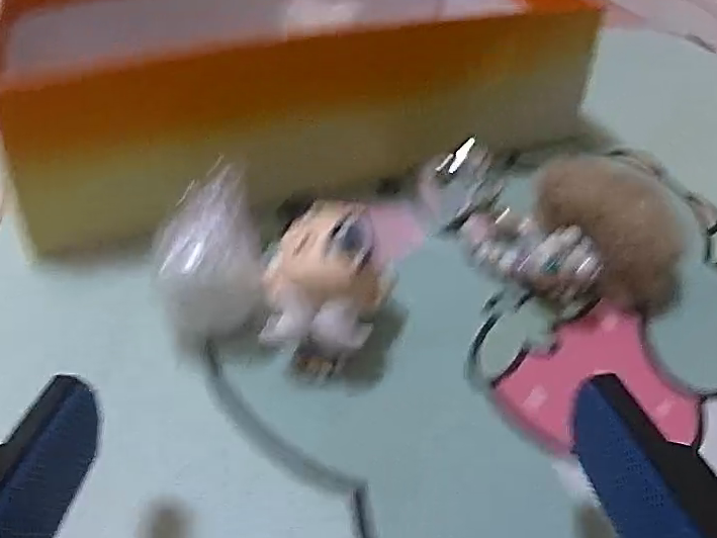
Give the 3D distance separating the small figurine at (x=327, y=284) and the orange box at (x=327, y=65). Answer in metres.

0.078 metres.

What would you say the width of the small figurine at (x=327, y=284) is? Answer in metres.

0.030 metres.

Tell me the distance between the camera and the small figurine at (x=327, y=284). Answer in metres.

0.152 metres.

